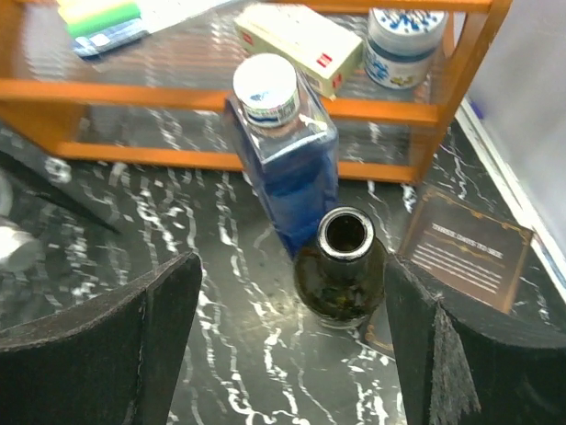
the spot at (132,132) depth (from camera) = 0.578 meters
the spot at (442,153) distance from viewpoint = 0.514 meters
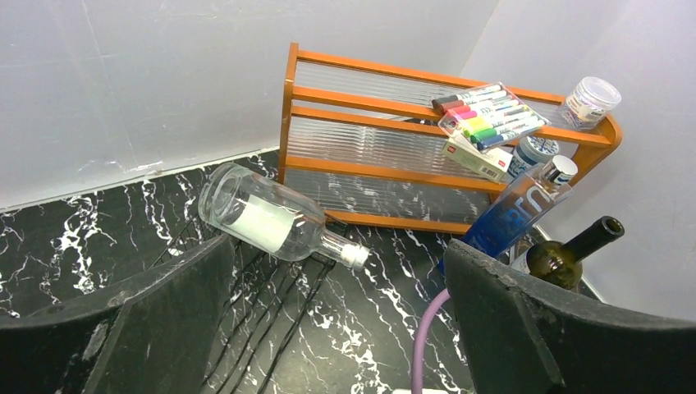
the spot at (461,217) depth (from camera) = 0.769 meters
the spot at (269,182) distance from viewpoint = 0.492 meters
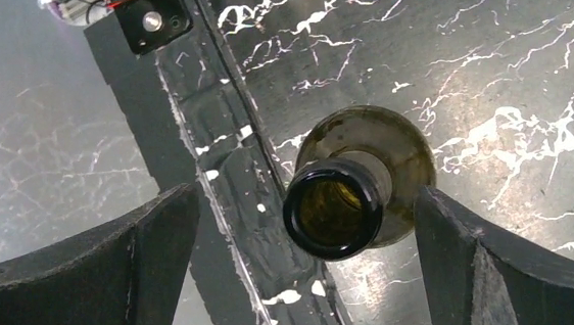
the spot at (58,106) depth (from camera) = 0.489 meters
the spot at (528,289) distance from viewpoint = 0.067 meters
